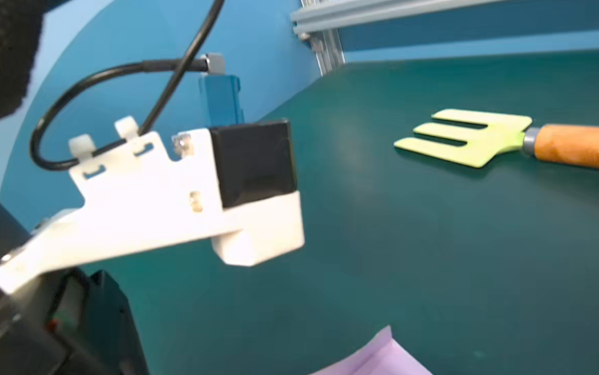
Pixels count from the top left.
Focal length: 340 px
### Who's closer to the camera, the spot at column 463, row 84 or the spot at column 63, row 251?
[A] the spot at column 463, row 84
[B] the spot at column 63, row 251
[B]

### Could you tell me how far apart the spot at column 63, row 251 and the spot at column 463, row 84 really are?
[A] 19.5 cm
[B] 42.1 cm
[B]

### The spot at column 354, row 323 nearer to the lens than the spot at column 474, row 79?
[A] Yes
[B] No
[A]

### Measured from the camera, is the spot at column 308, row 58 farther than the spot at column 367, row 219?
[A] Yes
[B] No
[A]

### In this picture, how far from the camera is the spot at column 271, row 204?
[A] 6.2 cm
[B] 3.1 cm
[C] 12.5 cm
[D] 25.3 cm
[C]

